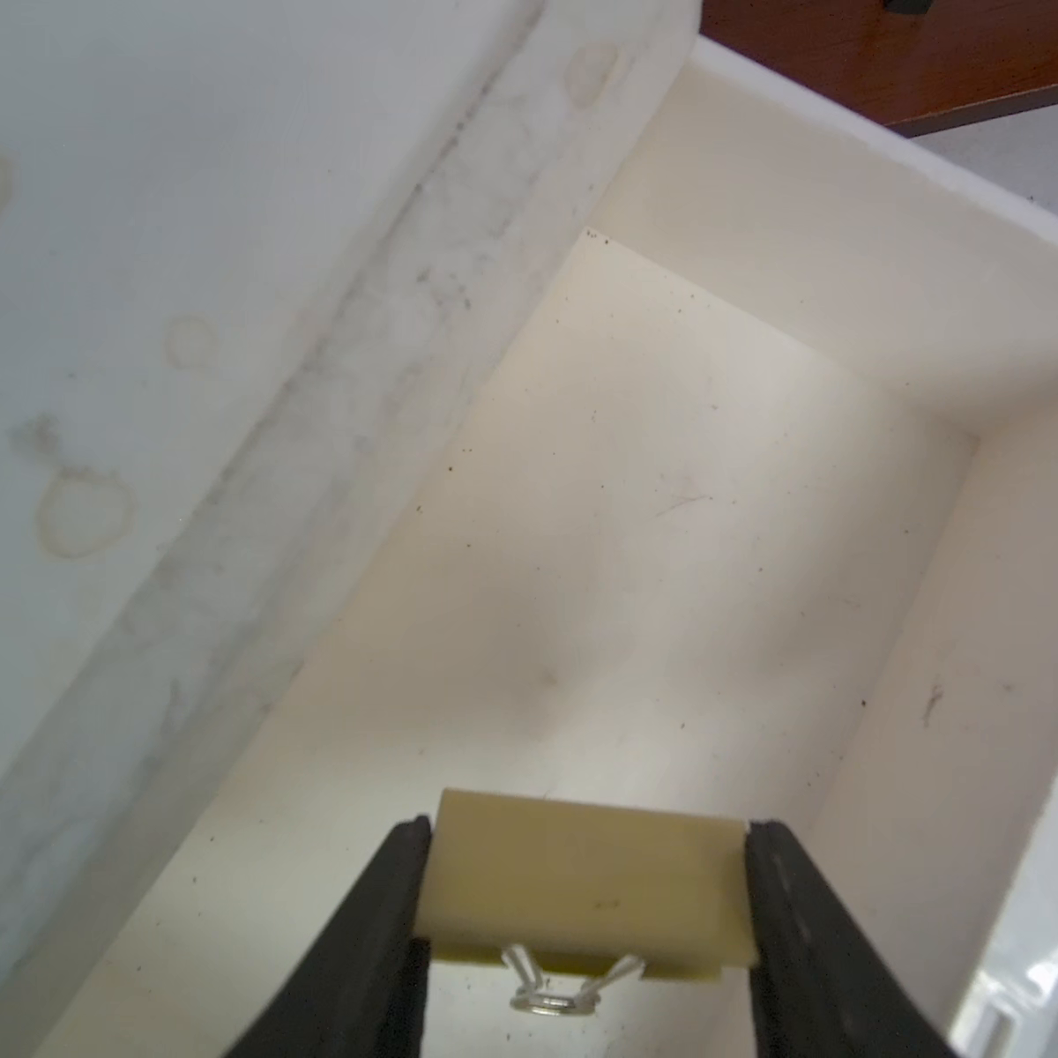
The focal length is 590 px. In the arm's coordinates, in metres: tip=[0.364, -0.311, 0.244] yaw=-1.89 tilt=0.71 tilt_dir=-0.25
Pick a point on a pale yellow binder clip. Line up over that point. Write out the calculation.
Pale yellow binder clip: at (584, 880)
Where the gripper would land: (601, 856)
Offset right in the picture ≈ -0.001 m
Offset up in the picture ≈ 0.001 m
Picture right, in the arm's axes = (cos(yaw), sin(yaw)) = (cos(-1.89), sin(-1.89)) = (-0.314, -0.949)
Picture up, in the arm's axes = (-sin(yaw), cos(yaw)) = (0.949, -0.314)
Move = offset right × picture right + offset up × picture up = -0.001 × (-0.314, -0.949) + 0.001 × (0.949, -0.314) = (0.001, 0.001) m
Target = tip + move = (0.364, -0.311) + (0.001, 0.001) = (0.365, -0.310) m
Distance to move = √(0.001² + 0.001²) = 0.001 m
Lined up before moving (within 0.02 m)? 0.001 < 0.02, so yes
